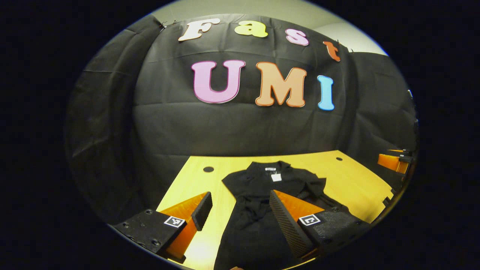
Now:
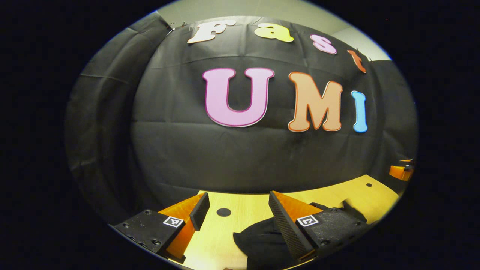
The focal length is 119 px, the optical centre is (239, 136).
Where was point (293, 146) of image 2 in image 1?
[262, 118]
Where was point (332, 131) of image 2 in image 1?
[296, 107]
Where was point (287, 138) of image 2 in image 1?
[257, 111]
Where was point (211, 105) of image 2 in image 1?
[198, 88]
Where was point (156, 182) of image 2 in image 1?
[154, 154]
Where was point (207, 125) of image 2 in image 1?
[195, 103]
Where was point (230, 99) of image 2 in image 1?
[212, 83]
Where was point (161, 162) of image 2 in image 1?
[159, 136]
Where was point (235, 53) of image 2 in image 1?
[216, 48]
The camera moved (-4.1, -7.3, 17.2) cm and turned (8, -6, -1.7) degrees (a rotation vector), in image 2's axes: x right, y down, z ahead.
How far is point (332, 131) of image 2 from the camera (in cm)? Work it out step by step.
Match in image 1: (296, 107)
Lens distortion: too large to triangulate
Depth by eye ≈ 45.4 cm
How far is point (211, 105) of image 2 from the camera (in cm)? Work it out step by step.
Match in image 1: (198, 88)
Lens distortion: too large to triangulate
Depth by eye ≈ 48.2 cm
